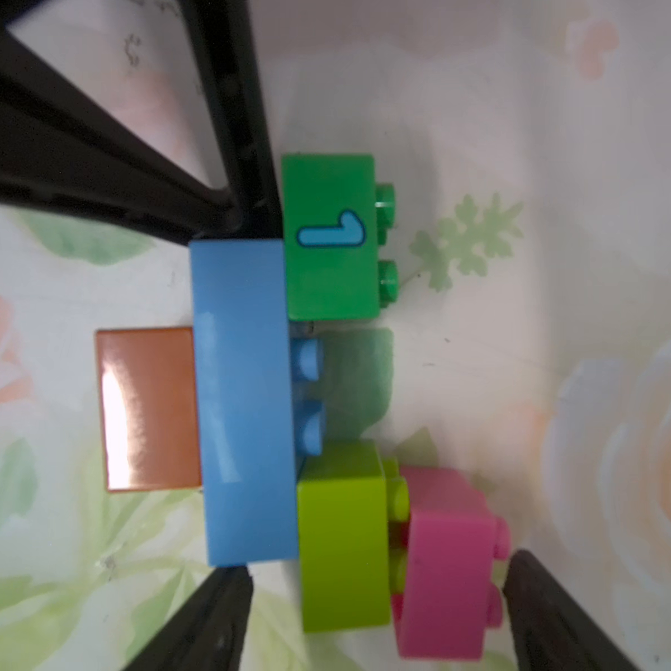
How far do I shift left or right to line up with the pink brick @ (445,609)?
right by 1.5 centimeters

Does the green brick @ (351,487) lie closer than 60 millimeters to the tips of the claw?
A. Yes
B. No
A

